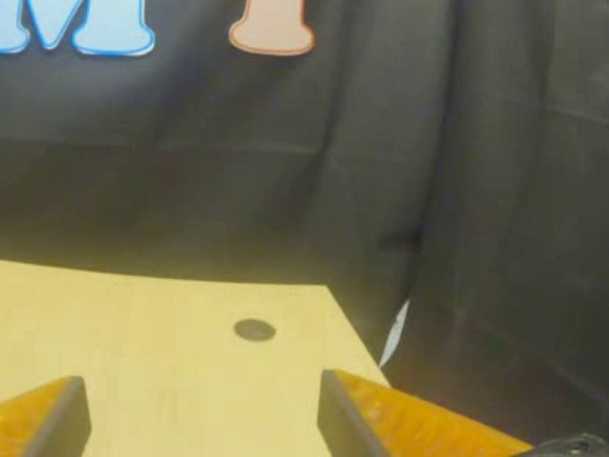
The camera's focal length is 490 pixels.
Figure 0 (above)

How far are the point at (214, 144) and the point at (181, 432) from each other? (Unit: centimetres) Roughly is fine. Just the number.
53
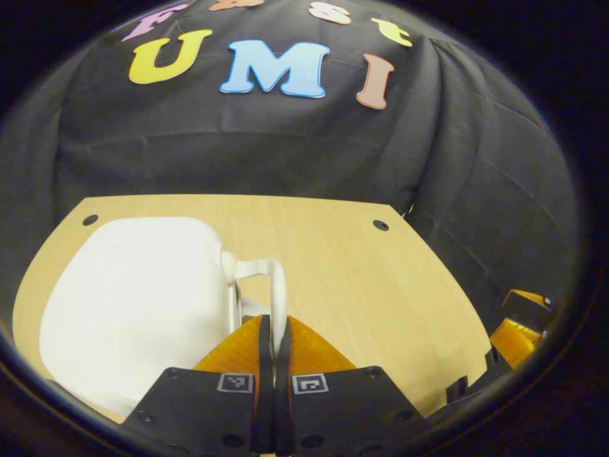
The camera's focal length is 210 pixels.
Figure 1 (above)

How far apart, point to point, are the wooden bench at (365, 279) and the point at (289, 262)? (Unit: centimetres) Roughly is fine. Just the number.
18
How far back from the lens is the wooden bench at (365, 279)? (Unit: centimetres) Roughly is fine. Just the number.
45
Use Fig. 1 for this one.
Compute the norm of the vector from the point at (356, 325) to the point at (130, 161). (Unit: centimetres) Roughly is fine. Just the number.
110
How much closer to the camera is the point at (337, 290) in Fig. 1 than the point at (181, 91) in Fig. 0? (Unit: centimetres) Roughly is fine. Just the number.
31
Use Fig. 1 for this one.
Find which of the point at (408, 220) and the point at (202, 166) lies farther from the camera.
point at (408, 220)
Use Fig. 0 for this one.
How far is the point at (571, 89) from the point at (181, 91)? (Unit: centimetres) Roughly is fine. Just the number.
62
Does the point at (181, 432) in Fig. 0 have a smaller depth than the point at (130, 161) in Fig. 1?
yes
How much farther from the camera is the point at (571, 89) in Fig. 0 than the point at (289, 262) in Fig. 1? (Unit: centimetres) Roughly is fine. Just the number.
13
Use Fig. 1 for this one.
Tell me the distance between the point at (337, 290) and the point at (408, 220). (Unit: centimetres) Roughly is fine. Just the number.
86
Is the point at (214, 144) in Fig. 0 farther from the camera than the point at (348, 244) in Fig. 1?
yes
